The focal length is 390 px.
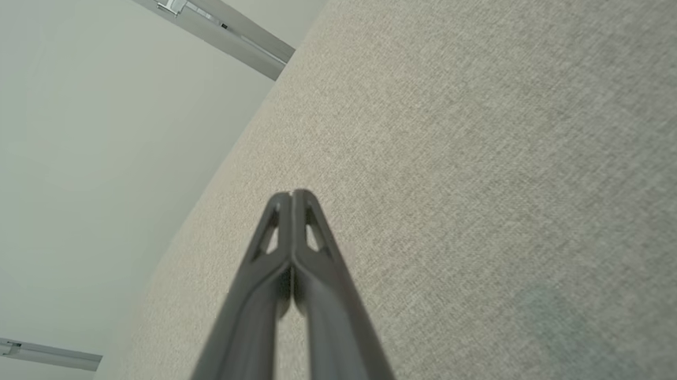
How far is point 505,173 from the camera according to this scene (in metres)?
0.169

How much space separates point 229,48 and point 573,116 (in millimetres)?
649

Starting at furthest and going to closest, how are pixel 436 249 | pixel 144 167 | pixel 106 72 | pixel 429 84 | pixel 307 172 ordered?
pixel 144 167
pixel 106 72
pixel 307 172
pixel 429 84
pixel 436 249

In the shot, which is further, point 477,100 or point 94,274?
point 94,274

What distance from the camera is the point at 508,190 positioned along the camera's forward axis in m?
0.165

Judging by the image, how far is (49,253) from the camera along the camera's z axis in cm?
80.6

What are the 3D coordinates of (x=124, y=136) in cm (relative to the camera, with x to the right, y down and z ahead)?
(-42.6, -10.5, 71.4)

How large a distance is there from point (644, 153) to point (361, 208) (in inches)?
4.76

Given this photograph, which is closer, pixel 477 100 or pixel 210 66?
pixel 477 100

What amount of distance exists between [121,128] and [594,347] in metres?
0.779

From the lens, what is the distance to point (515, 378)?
0.144 metres

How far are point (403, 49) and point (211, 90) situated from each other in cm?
56.6

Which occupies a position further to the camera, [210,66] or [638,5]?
[210,66]

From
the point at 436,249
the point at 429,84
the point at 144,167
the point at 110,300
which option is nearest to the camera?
the point at 436,249

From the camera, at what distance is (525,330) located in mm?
146

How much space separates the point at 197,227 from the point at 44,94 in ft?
1.539

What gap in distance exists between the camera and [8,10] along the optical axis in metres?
0.526

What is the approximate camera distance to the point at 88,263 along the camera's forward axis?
0.862 m

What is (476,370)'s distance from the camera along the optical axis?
15.3cm

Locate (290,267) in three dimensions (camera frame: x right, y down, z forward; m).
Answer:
(-0.010, 0.016, 0.080)

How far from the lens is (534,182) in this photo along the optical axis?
0.159m

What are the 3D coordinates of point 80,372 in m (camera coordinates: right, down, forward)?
(-0.753, 0.542, 1.049)

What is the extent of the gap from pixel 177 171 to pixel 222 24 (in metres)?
0.323
